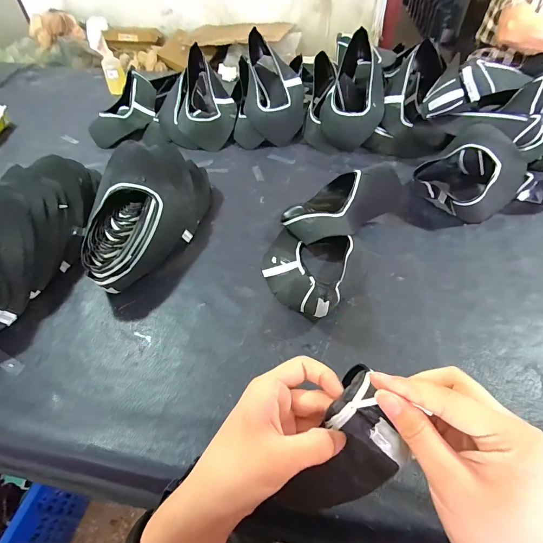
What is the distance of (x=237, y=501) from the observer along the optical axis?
0.650 ft

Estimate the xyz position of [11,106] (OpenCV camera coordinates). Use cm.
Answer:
(-73.5, -46.6, 92.0)

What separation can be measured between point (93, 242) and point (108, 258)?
5.1 centimetres

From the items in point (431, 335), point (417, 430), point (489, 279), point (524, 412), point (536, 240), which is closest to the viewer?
point (417, 430)

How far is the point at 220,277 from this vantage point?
1.746 ft

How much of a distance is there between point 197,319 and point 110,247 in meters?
0.172

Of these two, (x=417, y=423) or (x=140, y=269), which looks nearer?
(x=417, y=423)

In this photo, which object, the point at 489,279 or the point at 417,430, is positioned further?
the point at 489,279

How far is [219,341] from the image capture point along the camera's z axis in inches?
17.97

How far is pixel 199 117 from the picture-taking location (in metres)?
0.831

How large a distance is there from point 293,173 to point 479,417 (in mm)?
636

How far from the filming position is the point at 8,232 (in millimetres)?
453

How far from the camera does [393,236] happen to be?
56.3cm

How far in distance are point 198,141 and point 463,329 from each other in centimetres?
70.9

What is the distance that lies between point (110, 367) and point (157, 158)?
35.9cm

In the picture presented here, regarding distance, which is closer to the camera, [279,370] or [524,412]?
[279,370]

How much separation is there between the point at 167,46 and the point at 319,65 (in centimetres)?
209.0

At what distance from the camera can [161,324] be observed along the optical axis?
478 mm

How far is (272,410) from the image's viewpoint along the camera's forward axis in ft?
0.711

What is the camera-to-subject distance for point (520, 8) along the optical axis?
88.5cm

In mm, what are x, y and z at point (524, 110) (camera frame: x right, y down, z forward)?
(487, -310, 628)

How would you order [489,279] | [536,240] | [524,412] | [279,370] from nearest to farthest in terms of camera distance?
1. [279,370]
2. [524,412]
3. [489,279]
4. [536,240]

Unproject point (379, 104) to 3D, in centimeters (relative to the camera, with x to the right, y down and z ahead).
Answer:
(26.4, -40.9, 79.8)
